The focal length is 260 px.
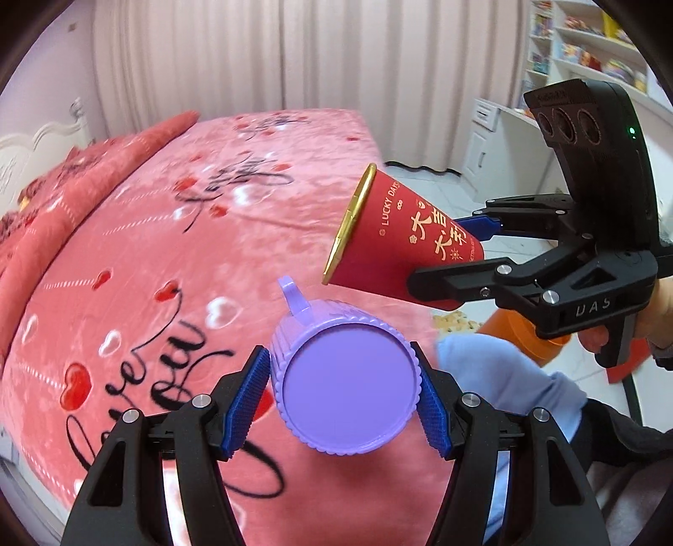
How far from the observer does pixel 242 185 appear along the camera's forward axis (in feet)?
1.81

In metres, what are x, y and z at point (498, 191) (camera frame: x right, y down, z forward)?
(1.147, -0.686, 1.448)

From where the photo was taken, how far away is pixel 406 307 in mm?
338

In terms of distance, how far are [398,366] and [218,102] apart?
2.01m

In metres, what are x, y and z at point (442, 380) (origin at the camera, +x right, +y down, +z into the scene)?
(0.040, 0.034, 0.086)

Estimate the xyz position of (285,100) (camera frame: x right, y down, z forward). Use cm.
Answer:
(-31.2, -121.0, 131.0)

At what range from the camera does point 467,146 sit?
1468 mm

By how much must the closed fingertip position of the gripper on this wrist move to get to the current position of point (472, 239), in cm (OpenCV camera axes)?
(7.9, -6.3, 0.1)

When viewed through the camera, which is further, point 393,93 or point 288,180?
point 393,93

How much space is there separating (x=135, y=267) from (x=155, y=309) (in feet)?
0.46

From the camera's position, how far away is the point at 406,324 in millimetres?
319

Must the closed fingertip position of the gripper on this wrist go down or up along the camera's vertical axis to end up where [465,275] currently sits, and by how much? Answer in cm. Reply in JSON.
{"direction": "up", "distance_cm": 4.1}

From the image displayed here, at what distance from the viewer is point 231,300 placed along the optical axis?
0.33m

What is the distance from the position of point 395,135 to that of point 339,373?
195.7 centimetres

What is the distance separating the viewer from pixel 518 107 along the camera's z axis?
1.18 metres

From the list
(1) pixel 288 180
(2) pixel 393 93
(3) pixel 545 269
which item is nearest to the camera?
(3) pixel 545 269

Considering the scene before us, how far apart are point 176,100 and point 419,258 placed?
2.13m

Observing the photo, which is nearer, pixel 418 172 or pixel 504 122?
pixel 504 122

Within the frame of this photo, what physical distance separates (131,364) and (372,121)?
187.6 centimetres

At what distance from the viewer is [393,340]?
0.09 meters

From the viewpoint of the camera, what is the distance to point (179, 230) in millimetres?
442

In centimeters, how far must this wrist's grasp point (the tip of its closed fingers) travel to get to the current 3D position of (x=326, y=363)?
4.7

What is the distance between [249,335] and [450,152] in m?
2.04

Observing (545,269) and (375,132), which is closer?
(545,269)

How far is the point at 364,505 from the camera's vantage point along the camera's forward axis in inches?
6.71

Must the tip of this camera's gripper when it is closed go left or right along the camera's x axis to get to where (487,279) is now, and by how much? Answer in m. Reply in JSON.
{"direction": "right", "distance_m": 0.069}

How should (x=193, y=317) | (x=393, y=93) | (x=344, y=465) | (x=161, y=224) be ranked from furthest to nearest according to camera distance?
(x=393, y=93), (x=161, y=224), (x=193, y=317), (x=344, y=465)
